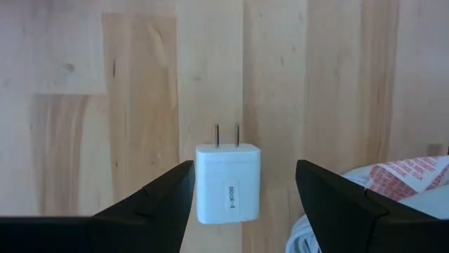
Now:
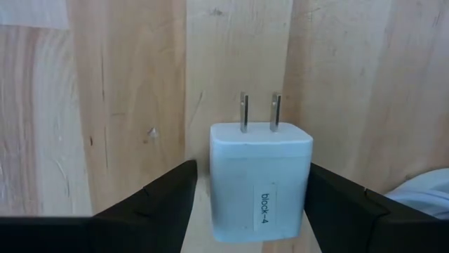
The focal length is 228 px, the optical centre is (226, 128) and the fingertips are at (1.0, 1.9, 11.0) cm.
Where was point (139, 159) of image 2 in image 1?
[148, 174]
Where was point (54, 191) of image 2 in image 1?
[89, 201]
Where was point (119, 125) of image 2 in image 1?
[135, 152]
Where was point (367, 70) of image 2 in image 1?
[297, 106]
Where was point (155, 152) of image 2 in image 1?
[159, 169]
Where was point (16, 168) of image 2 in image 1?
[65, 187]
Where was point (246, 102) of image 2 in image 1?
[217, 128]
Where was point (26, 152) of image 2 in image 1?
[72, 176]
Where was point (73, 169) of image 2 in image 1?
[103, 184]
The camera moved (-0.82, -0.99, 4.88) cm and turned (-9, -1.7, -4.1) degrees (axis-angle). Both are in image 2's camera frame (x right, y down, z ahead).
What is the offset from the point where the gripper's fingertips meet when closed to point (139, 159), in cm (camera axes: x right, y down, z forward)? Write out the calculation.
Same point in image 1: (148, 174)
Lens distortion: small
Without the rotation = (148, 174) rotated by (9, 1.7, 4.1) degrees = (155, 132)
Shift in y = 132 - 159 = -27 px
Pixels from centre = 132 - 128 = 4 px
Depth = (focal length * move down - pixels from centre * move ahead) / shift = (228 * (-0.99) - 4 * 4.88) / (-27) = (-225.72 - 19.52) / (-27) = -245.24 / (-27) = 9.1 cm
Right of the camera = (x - centre x) * depth / focal length = (139 - 226) * 9.1 / 228 = -3.5 cm
Down from the camera = (y - centre y) * depth / focal length = (159 - 128) * 9.1 / 228 = 1.2 cm
Offset = (right, down, depth) - fingertips = (-3.5, 1.2, 9.1) - (1.0, 1.9, 11.0) = (-4.5, -0.7, -1.9) cm
Is that point where the fingertips would close? maybe
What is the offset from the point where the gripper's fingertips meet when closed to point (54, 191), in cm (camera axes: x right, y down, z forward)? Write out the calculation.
Same point in image 1: (89, 201)
Lens distortion: small
Without the rotation = (89, 201) rotated by (9, 1.7, 4.1) degrees = (99, 153)
Shift in x = 99 - 54 = 45 px
Pixels from centre = 99 - 226 = -127 px
Depth = (focal length * move right - pixels from centre * move ahead) / shift = (228 * (-0.82) - (-127) * 4.88) / 45 = (-186.96 - (-619.76)) / 45 = 432.8 / 45 = 9.6 cm
Right of the camera = (x - centre x) * depth / focal length = (54 - 226) * 9.6 / 228 = -7.2 cm
Down from the camera = (y - centre y) * depth / focal length = (191 - 128) * 9.6 / 228 = 2.7 cm
Offset = (right, down, depth) - fingertips = (-7.2, 2.7, 9.6) - (1.0, 1.9, 11.0) = (-8.2, 0.8, -1.4) cm
Is that point where the fingertips would close? no
